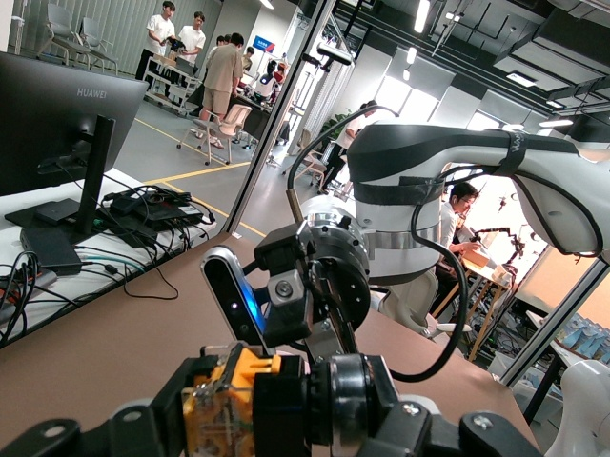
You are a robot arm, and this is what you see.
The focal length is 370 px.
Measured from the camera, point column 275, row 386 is 5.1 inches away.
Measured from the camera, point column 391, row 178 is 16.1 inches away.
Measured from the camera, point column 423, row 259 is 17.5 inches away.
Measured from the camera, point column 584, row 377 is 28.4 inches away.
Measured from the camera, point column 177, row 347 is 31.8 inches away.
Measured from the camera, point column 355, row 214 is 17.5 inches away.
